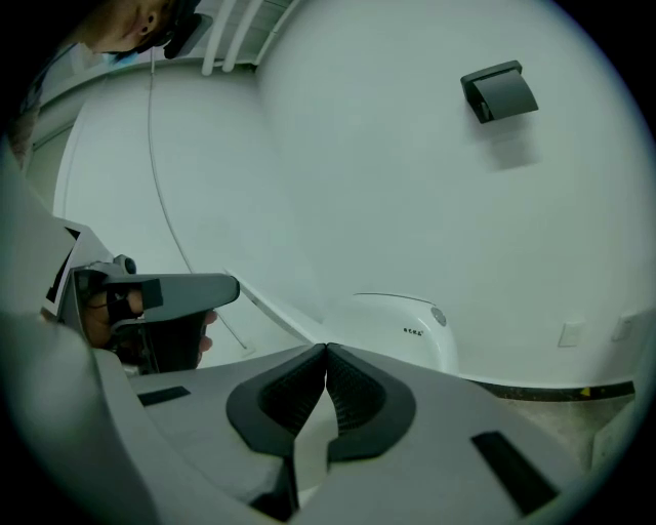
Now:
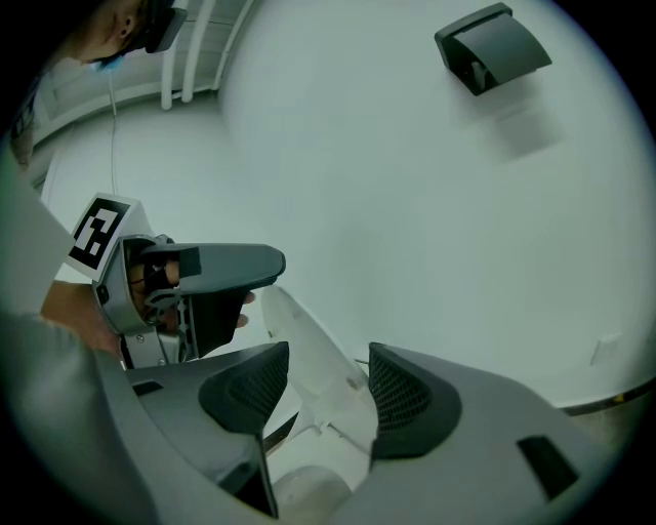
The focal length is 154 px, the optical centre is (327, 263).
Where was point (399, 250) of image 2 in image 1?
[409, 225]
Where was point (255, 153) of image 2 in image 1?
[293, 131]
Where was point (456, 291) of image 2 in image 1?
[448, 261]
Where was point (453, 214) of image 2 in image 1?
[452, 202]
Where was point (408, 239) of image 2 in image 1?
[417, 217]
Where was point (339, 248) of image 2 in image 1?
[360, 221]
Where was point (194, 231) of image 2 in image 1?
[226, 190]
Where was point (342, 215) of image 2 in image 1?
[368, 194]
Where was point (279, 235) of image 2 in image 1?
[303, 206]
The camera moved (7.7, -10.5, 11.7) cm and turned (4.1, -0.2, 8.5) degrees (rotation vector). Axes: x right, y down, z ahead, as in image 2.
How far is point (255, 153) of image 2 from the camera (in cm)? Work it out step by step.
In image 1: (293, 131)
Lens distortion: too large to triangulate
Depth ≈ 69.9 cm
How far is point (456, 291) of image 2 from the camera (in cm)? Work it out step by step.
In image 1: (448, 261)
Lens distortion: too large to triangulate
Depth ≈ 31.5 cm
